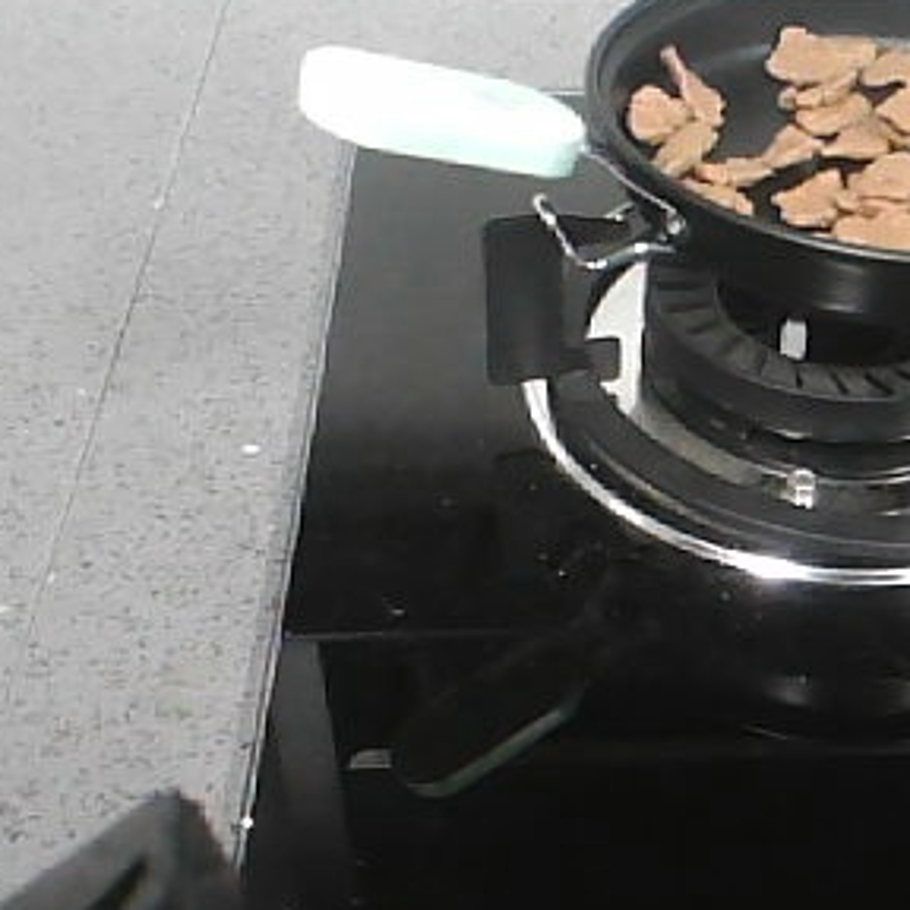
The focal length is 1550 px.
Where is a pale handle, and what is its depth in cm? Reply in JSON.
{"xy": [383, 102], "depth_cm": 32.2}
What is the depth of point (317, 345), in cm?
46.2
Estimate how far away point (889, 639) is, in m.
0.379
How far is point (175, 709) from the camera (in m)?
0.359
